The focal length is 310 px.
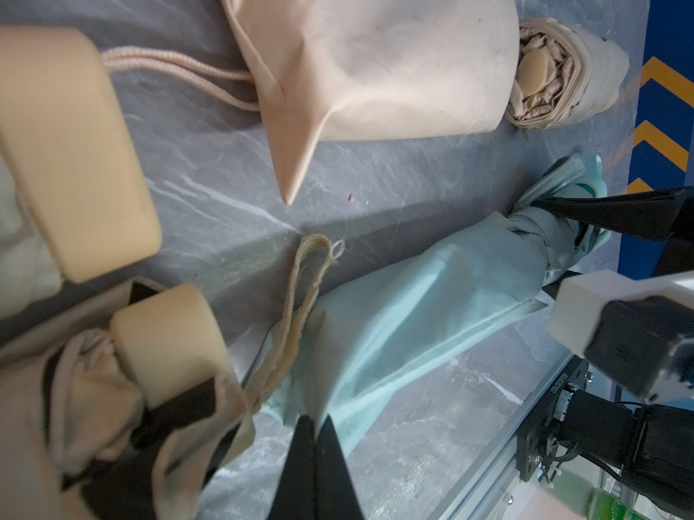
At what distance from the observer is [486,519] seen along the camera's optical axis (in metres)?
0.333

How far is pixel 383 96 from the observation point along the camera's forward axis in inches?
3.53

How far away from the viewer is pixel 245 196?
0.116 m

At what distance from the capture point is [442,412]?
0.794 feet

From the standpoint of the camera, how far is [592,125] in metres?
0.366

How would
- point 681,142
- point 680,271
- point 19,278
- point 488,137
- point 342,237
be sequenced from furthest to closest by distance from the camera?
1. point 681,142
2. point 488,137
3. point 680,271
4. point 342,237
5. point 19,278

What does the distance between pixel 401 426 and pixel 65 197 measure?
0.210 m

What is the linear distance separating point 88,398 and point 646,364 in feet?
0.641

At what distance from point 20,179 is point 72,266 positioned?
0.020 metres

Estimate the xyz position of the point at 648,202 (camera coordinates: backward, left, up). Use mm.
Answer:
(-199, -175, 32)

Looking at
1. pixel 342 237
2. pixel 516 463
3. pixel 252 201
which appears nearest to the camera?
pixel 252 201

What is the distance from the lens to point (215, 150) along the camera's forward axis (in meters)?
0.106

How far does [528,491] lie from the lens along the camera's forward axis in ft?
1.343

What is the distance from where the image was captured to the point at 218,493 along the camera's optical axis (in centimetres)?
12.7

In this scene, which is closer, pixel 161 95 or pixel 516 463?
pixel 161 95

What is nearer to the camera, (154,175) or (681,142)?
(154,175)

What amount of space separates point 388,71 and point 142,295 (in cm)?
9.8

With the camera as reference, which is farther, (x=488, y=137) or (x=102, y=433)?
(x=488, y=137)

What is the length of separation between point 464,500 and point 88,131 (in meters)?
0.362

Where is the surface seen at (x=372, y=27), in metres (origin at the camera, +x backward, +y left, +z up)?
(-0.092, -0.007, 0.065)

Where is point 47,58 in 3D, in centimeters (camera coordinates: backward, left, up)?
(-5.7, 6.2, 3.9)

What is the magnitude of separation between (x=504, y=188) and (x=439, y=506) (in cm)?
24.6

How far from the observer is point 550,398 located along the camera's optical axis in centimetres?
39.4
